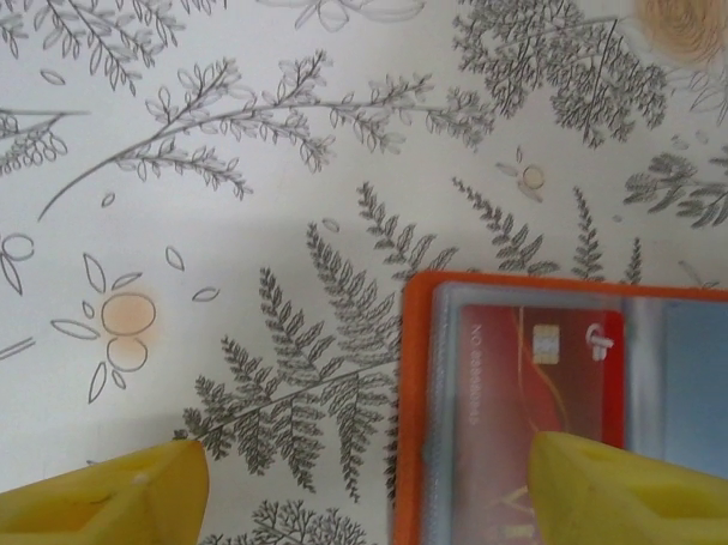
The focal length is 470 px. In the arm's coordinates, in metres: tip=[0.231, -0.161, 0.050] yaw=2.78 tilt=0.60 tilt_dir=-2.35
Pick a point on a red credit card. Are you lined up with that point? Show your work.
Red credit card: pixel (540, 368)
Where the gripper would land if lowered vertically: (331, 424)
Gap right in the image ~ 0.058 m
Gap up in the image ~ 0.014 m
Image right, in the arm's axes = (cos(yaw), sin(yaw)) = (cos(2.78), sin(2.78)) = (-0.935, 0.354)
Image up, in the arm's axes = (-sin(yaw), cos(yaw)) = (-0.354, -0.935)
Move = gap right * image right + gap up * image up = 0.058 * (-0.935, 0.354) + 0.014 * (-0.354, -0.935) = (-0.059, 0.007) m
Goal = tip + move = (0.231, -0.161) + (-0.059, 0.007) = (0.172, -0.154) m
Length of the move = sqrt((-0.059)**2 + 0.007**2) = 0.059 m
Lined up (within 0.02 m)? 0.059 >= 0.02, so no
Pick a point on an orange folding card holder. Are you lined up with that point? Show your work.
Orange folding card holder: pixel (417, 298)
Where the gripper would land if lowered vertically: (331, 424)
Gap right in the image ~ 0.024 m
Gap up in the image ~ 0.035 m
Image right, in the arm's axes = (cos(yaw), sin(yaw)) = (cos(2.78), sin(2.78)) = (-0.935, 0.354)
Image up, in the arm's axes = (-sin(yaw), cos(yaw)) = (-0.354, -0.935)
Move = gap right * image right + gap up * image up = 0.024 * (-0.935, 0.354) + 0.035 * (-0.354, -0.935) = (-0.035, -0.024) m
Goal = tip + move = (0.231, -0.161) + (-0.035, -0.024) = (0.196, -0.185) m
Length of the move = sqrt((-0.035)**2 + (-0.024)**2) = 0.042 m
Lined up (within 0.02 m)? 0.042 >= 0.02, so no
